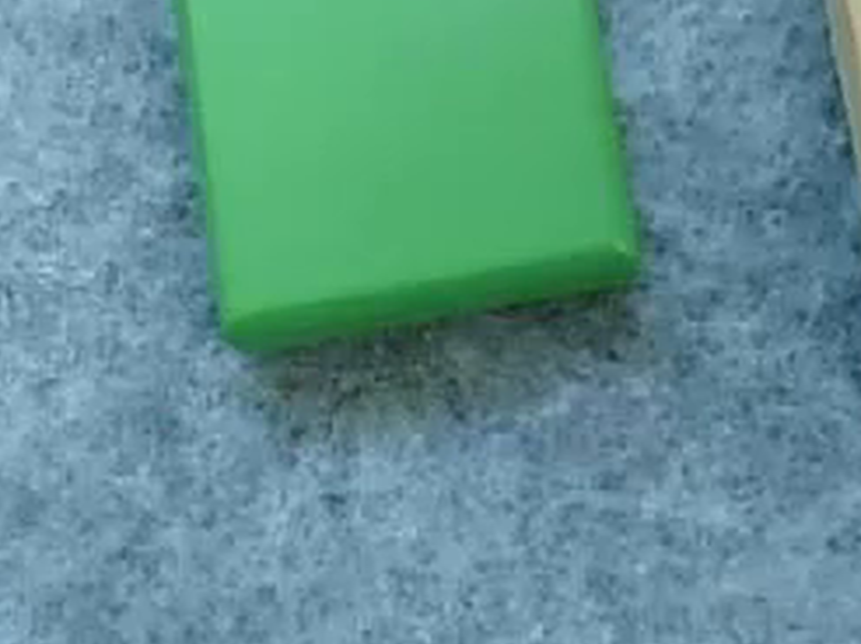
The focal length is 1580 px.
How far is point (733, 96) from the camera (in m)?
0.135
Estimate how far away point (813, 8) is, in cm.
13.5
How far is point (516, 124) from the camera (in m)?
0.128
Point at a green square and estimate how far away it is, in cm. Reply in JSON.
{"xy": [411, 152], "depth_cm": 12.8}
